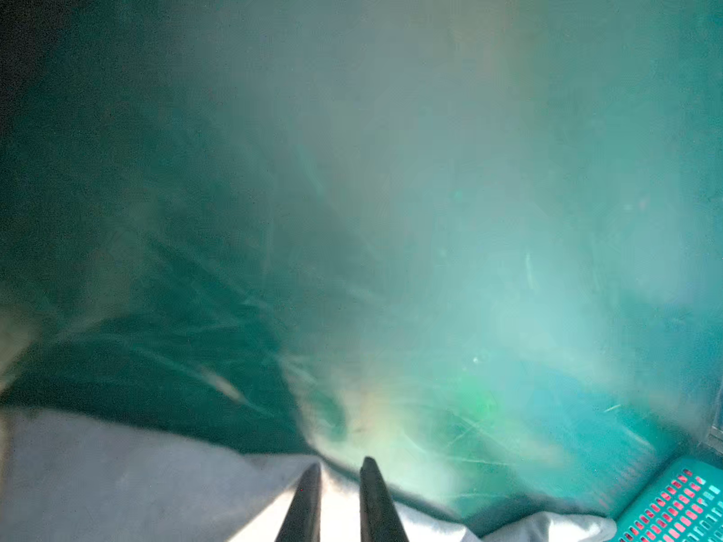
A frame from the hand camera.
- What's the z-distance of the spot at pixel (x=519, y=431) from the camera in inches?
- Somewhere near 6.0 inches.
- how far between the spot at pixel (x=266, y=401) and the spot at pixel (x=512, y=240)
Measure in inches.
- approx 3.2 inches
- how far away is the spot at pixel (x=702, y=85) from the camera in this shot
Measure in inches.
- Roughly 4.2 inches.
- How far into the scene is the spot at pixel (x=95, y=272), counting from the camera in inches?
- Close to 1.9 inches.
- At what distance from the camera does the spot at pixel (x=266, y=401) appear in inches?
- The depth is 3.0 inches.
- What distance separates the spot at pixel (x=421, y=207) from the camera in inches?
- Roughly 3.0 inches.
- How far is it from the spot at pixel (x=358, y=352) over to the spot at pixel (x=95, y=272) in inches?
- Straight line: 2.4 inches.
